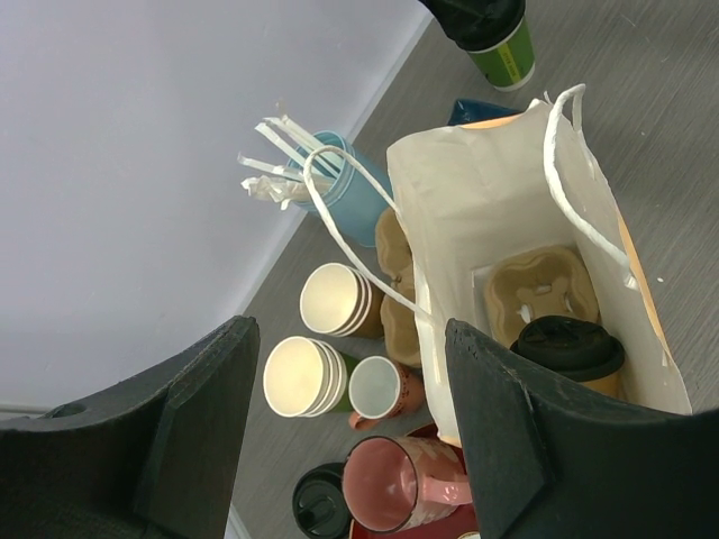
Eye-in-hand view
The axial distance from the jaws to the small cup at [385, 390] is 133 mm.
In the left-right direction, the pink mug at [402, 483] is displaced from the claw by 53 mm right.
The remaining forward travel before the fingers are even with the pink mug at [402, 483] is 57 mm.
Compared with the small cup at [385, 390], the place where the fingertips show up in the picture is higher.
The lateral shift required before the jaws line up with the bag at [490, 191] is 113 mm right.
